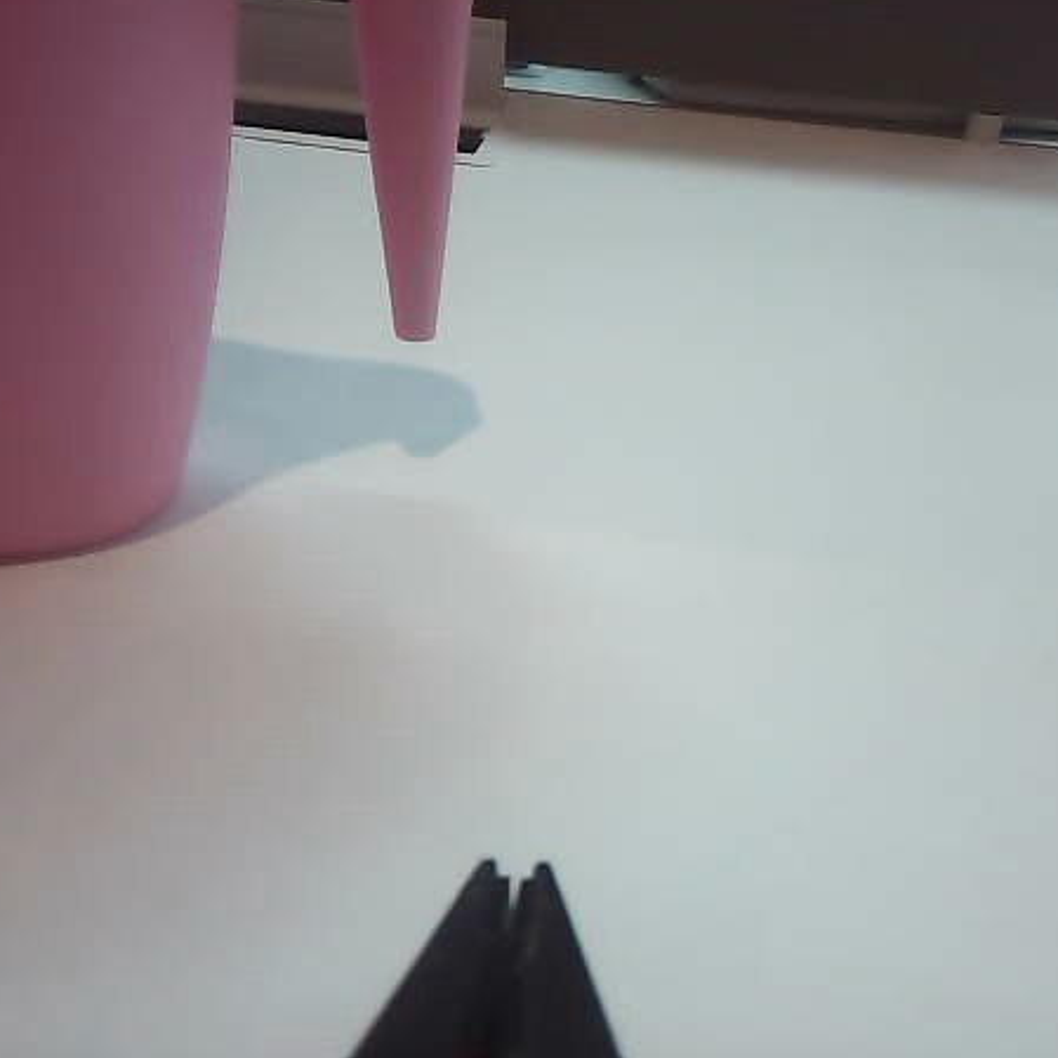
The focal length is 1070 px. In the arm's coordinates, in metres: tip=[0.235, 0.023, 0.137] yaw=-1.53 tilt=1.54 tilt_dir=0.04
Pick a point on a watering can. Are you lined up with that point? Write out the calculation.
Watering can: pixel (24, 239)
Spot straight below the gripper: below the image
Offset right in the image ≈ -0.137 m
Offset up in the image ≈ 0.185 m
Image right, in the arm's axes = (cos(yaw), sin(yaw)) = (cos(-1.53), sin(-1.53)) = (0.041, -0.999)
Image up, in the arm's axes = (-sin(yaw), cos(yaw)) = (0.999, 0.041)
Move = offset right × image right + offset up × image up = -0.137 × (0.041, -0.999) + 0.185 × (0.999, 0.041) = (0.179, 0.144) m
New position = tip + move = (0.235, 0.023) + (0.179, 0.144) = (0.414, 0.167) m
Distance to move = √(0.179² + 0.144²) = 0.230 m
Lined up (within 0.02 m)? 0.230 ≥ 0.02, so no
